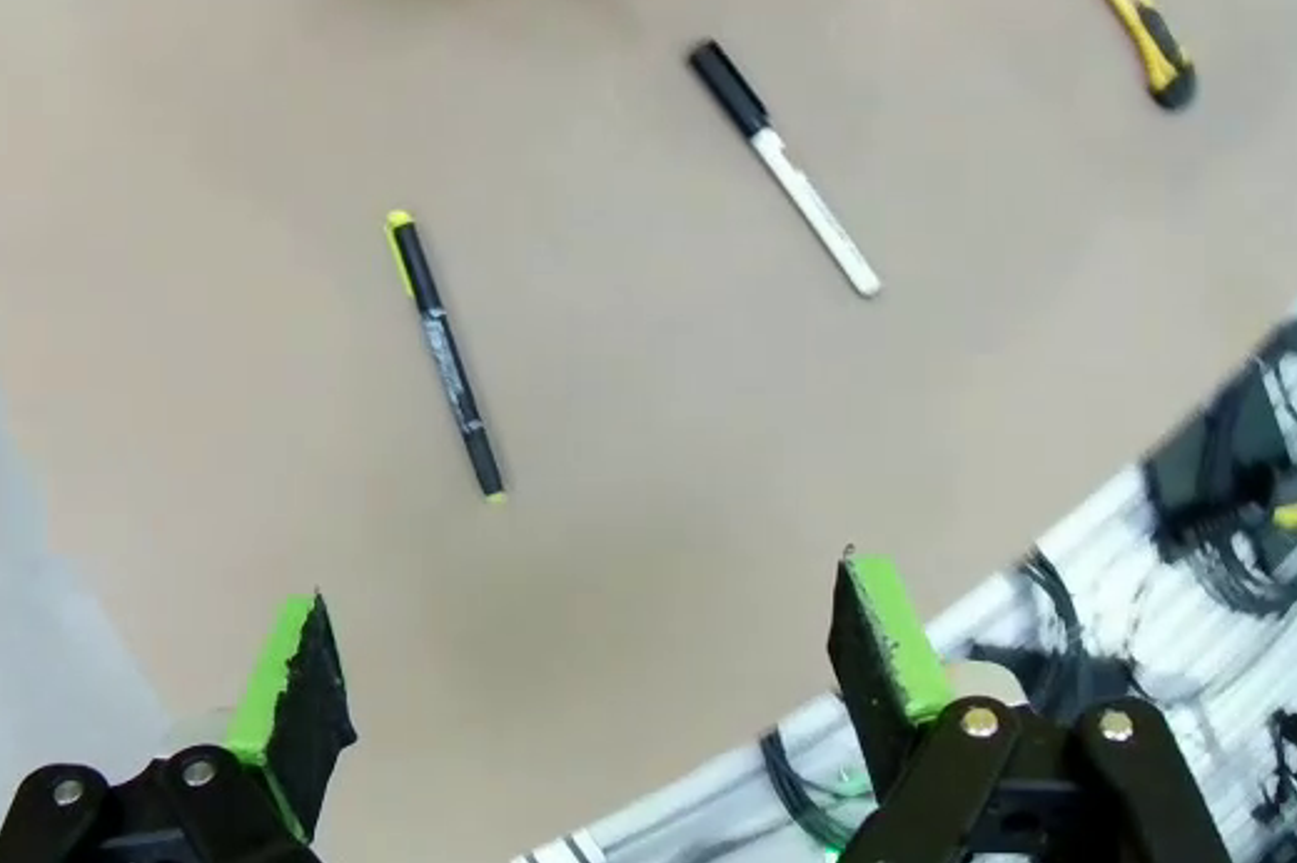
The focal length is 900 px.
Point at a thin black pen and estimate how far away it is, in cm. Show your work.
Pixel: (447, 355)
Endpoints: (395, 213), (495, 498)
Apparent size = √((495 − 395)² + (498 − 213)²) = 302 px
Real size ≈ 13.4 cm
Distance from the camera = focal length × real size / apparent size = 900 × 13.4 / 302 = 39.9 cm
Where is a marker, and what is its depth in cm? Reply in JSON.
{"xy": [786, 168], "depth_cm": 39.4}
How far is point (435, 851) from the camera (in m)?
0.40
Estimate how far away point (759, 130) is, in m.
0.40
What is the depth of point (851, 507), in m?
0.39
